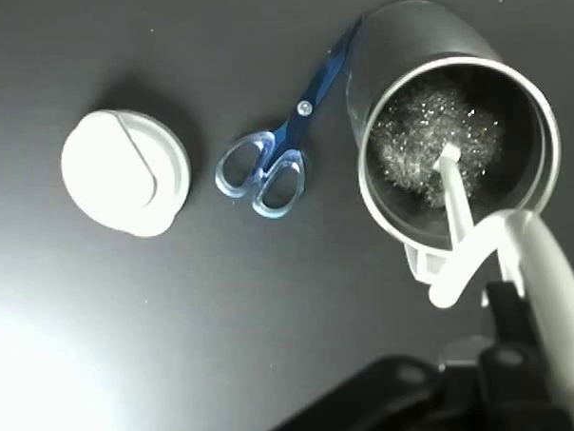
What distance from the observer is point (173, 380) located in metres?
0.61

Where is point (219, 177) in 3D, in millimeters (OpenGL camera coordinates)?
(-48, 28, -534)

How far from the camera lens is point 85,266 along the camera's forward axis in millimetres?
575

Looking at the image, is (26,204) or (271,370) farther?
(271,370)

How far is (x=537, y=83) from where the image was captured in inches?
19.33

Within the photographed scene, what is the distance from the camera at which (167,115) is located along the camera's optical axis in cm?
52.5

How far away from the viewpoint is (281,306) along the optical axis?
1.886ft

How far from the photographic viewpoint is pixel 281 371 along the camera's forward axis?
0.60 m

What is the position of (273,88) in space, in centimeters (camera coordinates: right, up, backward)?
(-0.8, 8.9, -51.0)

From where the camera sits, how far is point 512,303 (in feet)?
0.48

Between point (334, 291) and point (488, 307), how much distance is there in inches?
16.33

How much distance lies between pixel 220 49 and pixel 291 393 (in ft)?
0.95

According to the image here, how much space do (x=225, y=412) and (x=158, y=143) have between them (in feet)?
0.80

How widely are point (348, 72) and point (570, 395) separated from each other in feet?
1.23

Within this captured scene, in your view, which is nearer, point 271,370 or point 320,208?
point 320,208

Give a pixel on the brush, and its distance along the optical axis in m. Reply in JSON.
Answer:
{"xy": [546, 264], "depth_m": 0.149}

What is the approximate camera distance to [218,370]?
603mm

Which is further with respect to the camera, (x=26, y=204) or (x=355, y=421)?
(x=26, y=204)
